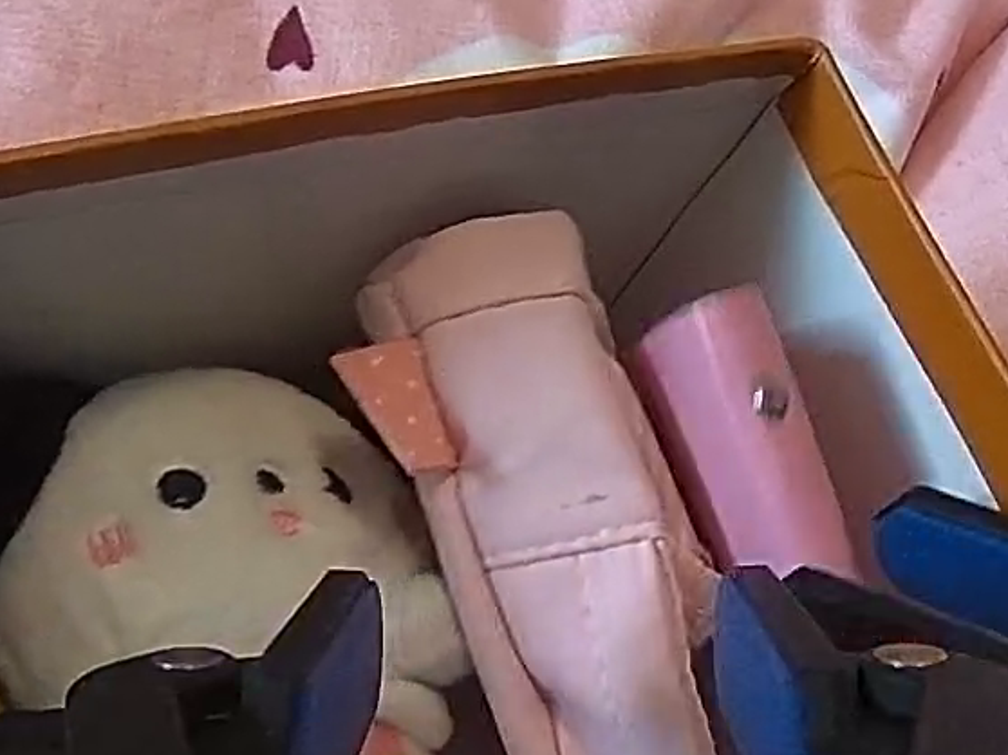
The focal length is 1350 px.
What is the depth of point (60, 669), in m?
0.19
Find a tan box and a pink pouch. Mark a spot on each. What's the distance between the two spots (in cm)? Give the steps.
Tan box: pixel (237, 237), depth ≈ 19.9 cm
Pink pouch: pixel (497, 391), depth ≈ 20.6 cm
Gap in the image plane ≈ 4.5 cm
Depth gap = 20.6 - 19.9 = 0.7 cm
Distance = sqrt(gap in the image plane^2 + depth gap^2) = sqrt(4.5^2 + 0.7^2) = 4.6 cm
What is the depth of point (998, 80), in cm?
35.9
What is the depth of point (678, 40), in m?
0.31
